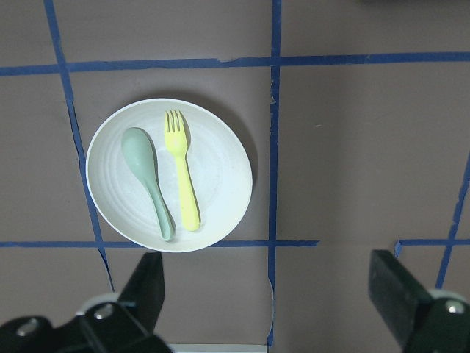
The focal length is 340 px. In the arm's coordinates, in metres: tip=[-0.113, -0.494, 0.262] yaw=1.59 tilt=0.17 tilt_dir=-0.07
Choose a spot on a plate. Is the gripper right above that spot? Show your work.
Plate: pixel (221, 169)
Spot straight below the gripper: (258, 124)
Error right in the picture ≈ -0.046 m
Error up in the picture ≈ -0.055 m
Picture right, in the arm's axes = (cos(yaw), sin(yaw)) = (cos(1.59), sin(1.59)) = (-0.019, 1.000)
Picture up, in the arm's axes = (-sin(yaw), cos(yaw)) = (-1.000, -0.019)
Move = error right × picture right + error up × picture up = -0.046 × (-0.019, 1.000) + (-0.055) × (-1.000, -0.019) = (0.056, -0.045) m
Target = tip + move = (-0.113, -0.494) + (0.056, -0.045) = (-0.057, -0.539) m
Distance to move = √(0.056² + (-0.045)²) = 0.072 m
Lined up (within 0.02 m)? 0.072 ≥ 0.02, so no
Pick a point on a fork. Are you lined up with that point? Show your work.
Fork: pixel (184, 180)
Spot straight below the gripper: (258, 124)
Error right in the picture ≈ -0.090 m
Error up in the picture ≈ -0.066 m
Picture right, in the arm's axes = (cos(yaw), sin(yaw)) = (cos(1.59), sin(1.59)) = (-0.019, 1.000)
Picture up, in the arm's axes = (-sin(yaw), cos(yaw)) = (-1.000, -0.019)
Move = error right × picture right + error up × picture up = -0.090 × (-0.019, 1.000) + (-0.066) × (-1.000, -0.019) = (0.068, -0.089) m
Target = tip + move = (-0.113, -0.494) + (0.068, -0.089) = (-0.045, -0.583) m
Distance to move = √(0.068² + (-0.089)²) = 0.112 m
Lined up (within 0.02 m)? 0.112 ≥ 0.02, so no
